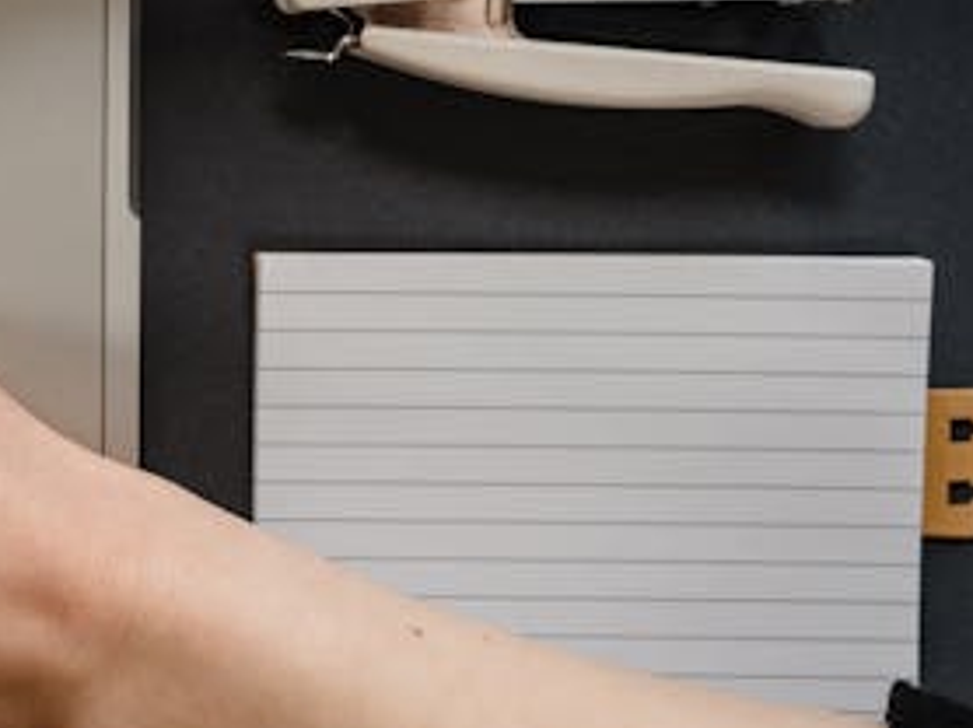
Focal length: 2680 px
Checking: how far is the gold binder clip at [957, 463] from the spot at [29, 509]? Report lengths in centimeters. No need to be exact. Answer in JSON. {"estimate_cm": 19}
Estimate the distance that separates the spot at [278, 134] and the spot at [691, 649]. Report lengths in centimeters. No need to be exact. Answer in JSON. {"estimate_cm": 13}
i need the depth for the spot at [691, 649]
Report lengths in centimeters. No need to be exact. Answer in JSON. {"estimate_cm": 52}
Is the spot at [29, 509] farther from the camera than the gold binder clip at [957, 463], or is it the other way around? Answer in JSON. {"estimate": "gold binder clip at [957, 463]"}
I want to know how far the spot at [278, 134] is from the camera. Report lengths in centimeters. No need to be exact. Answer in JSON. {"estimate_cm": 52}
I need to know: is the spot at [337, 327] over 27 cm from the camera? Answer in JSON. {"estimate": true}
